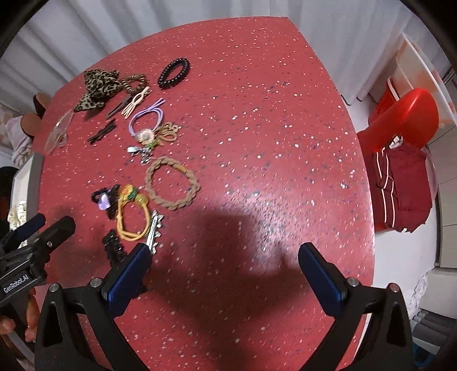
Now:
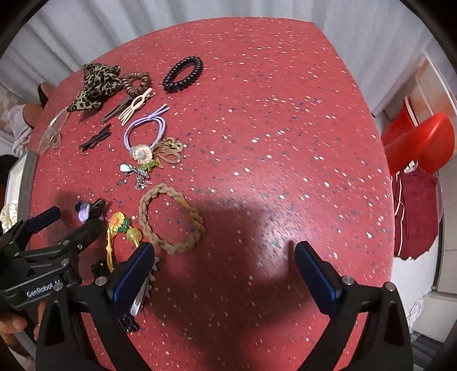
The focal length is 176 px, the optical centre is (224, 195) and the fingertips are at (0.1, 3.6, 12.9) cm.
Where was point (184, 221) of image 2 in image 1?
[182, 183]
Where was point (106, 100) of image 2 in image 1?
[108, 100]
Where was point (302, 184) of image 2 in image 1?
[275, 146]
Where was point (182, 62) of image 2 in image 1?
[172, 64]
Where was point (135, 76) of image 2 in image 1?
[132, 78]
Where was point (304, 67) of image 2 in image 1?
[276, 58]
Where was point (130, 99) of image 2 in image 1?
[131, 97]
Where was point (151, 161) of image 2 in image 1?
[154, 141]
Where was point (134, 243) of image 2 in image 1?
[141, 206]
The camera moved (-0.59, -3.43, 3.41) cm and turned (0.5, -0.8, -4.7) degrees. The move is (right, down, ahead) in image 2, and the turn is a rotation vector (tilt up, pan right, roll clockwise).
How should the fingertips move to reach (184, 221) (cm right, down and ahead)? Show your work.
Match in image 1: (182, 183)
Lens distortion: small
With the camera's turn undone = (182, 183) rotated by (-0.5, 0.8, 4.7) degrees = (186, 181)
Shift in y = 181 - 221 = -40 px
Pixels from centre = 181 - 195 = -14 px
Depth = (focal length * move down - pixels from centre * move ahead) / shift = (176 * (-3.43) - (-14) * 3.41) / (-40) = (-603.68 - (-47.74)) / (-40) = -555.94 / (-40) = 13.9 cm
Right of the camera = (x - centre x) * depth / focal length = (184 - 224) * 13.9 / 176 = -3.2 cm
Down from the camera = (y - centre y) * depth / focal length = (221 - 195) * 13.9 / 176 = 2.1 cm
Offset = (right, down, depth) - fingertips = (-3.2, 2.1, 13.9) - (0.1, 3.6, 12.9) = (-3.3, -1.5, 1.0) cm
Would the fingertips close on that exact spot? maybe
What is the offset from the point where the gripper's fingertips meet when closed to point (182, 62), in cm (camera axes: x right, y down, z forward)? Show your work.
Match in image 1: (172, 64)
Lens distortion: too large to triangulate
Depth: about 16.9 cm
Right of the camera: about -5.2 cm
Down from the camera: about -16.5 cm
Offset = (right, down, depth) - fingertips = (-5.2, -16.5, 16.9) - (0.1, 3.6, 12.9) = (-5.3, -20.1, 4.0) cm
Would the fingertips close on that exact spot? no
